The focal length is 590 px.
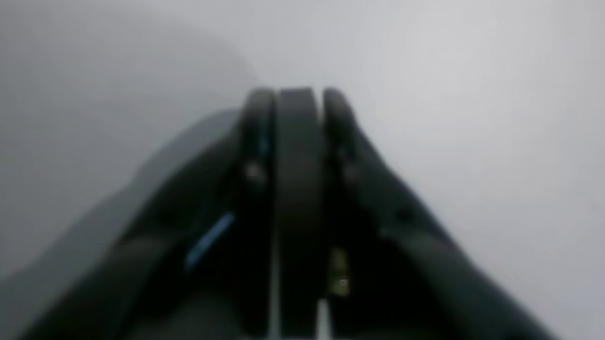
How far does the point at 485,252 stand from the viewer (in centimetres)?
12.8

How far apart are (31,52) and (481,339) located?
0.10 meters

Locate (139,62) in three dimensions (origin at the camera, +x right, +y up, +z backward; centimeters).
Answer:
(-3.3, 2.2, -11.9)

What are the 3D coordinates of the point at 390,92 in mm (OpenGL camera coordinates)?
(19, 17, -126)

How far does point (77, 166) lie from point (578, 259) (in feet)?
0.36

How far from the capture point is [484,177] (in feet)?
0.42

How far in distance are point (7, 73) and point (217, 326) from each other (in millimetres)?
69

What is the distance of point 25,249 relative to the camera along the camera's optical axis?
0.383 feet

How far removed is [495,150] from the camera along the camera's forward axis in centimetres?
12.9

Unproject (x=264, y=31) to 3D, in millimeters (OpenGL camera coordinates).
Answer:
(-8, 29, -123)

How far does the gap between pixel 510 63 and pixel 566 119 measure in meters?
0.02

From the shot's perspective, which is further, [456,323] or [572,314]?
[572,314]

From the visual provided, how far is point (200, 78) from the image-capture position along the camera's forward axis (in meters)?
0.12

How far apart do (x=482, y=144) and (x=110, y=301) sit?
8.8 centimetres

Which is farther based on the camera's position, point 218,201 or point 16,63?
point 16,63

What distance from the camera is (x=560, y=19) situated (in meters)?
0.13

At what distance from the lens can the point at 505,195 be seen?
12.9 centimetres

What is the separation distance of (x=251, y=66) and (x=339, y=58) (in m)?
0.02

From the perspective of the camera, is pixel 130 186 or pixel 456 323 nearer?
pixel 456 323

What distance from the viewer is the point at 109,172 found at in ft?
0.39

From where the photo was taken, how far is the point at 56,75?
0.12 meters
